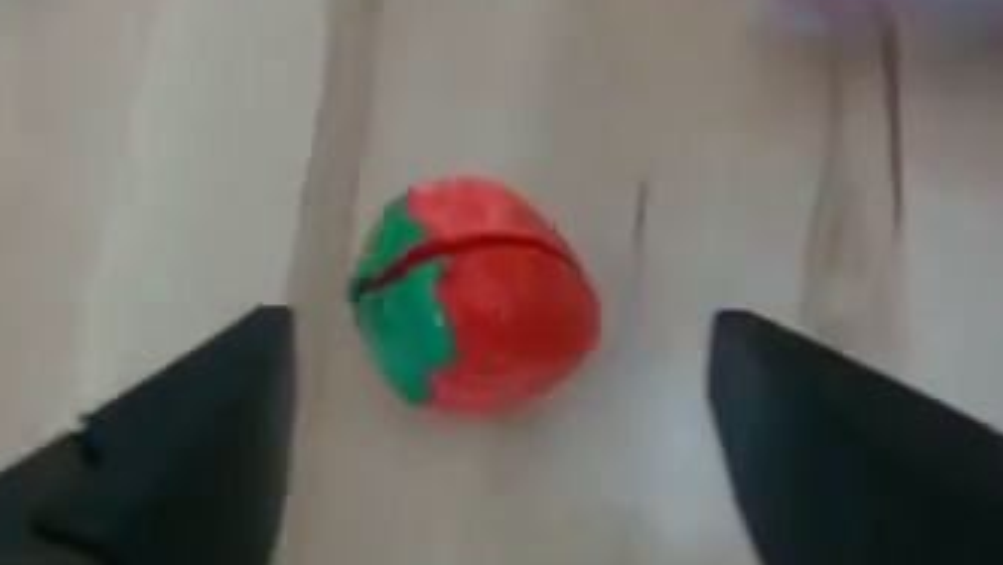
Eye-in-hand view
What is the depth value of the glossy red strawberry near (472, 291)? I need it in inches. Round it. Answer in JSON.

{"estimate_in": 7}

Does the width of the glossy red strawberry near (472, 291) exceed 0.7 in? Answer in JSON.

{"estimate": true}

